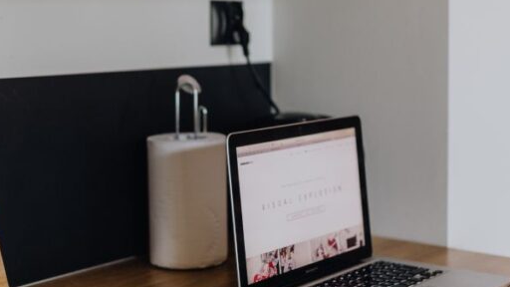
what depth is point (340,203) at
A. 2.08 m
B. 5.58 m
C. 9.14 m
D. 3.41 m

A

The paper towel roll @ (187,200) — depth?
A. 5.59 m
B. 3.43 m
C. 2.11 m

C

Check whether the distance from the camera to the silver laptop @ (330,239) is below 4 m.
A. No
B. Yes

B

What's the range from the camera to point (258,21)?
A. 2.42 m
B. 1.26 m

A

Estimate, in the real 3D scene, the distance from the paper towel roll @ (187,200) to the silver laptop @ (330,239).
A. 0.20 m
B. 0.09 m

A

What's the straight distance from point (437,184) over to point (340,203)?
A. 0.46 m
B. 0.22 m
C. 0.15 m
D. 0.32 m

B

